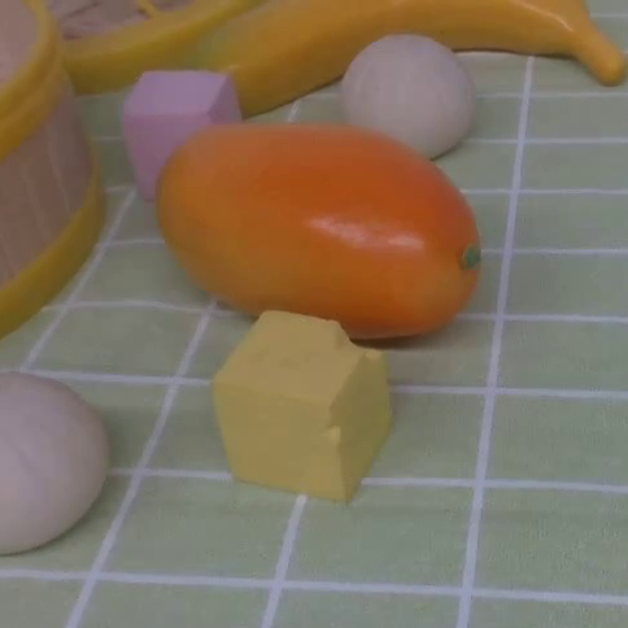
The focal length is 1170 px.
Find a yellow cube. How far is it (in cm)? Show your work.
Position in the image: (301, 384)
Edges: (213, 386), (390, 422)
Span in the image = √((390 − 213)² + (422 − 386)²) = 181 px
Physical span ≈ 5.1 cm
Depth = focal length × physical span ÷ span in the image = 1170 × 5.1 ÷ 181 = 33.0 cm
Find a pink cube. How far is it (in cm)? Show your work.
Position in the image: (181, 101)
Edges: (129, 153), (217, 73)
Span in the image = √((217 − 129)² + (153 − 73)²) = 119 px
Physical span ≈ 4.3 cm
Depth = focal length × physical span ÷ span in the image = 1170 × 4.3 ÷ 119 = 42.3 cm
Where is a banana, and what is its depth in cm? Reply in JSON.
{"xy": [284, 49], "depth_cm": 48.6}
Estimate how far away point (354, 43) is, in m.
0.501
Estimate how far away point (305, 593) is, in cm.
29.7
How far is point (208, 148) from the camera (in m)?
0.368
